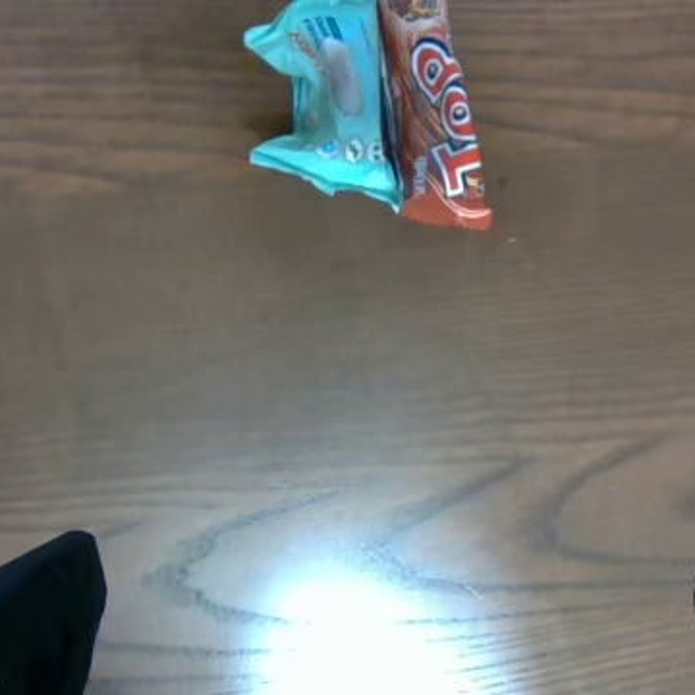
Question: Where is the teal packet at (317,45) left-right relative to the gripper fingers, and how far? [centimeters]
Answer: 4.0 cm left

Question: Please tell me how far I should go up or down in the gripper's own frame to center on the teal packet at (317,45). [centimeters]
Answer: 7.1 cm up

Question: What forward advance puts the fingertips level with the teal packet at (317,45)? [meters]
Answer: 0.281 m

